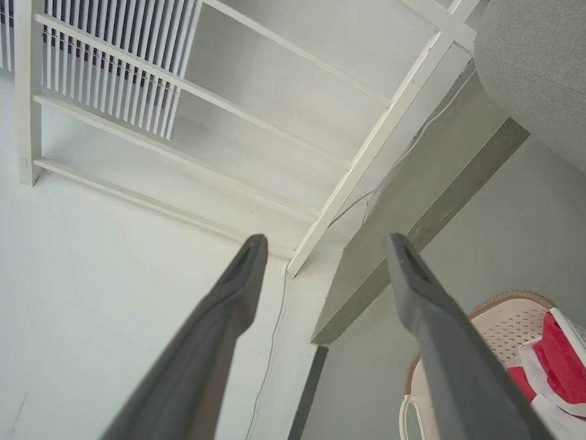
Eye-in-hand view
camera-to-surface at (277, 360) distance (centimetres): 104.7
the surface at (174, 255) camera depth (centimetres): 99.2
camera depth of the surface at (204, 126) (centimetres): 103.8
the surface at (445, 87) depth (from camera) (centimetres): 86.4
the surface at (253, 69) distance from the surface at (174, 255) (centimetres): 63.5
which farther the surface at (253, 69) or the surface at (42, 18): surface at (253, 69)
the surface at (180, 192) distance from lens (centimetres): 100.9
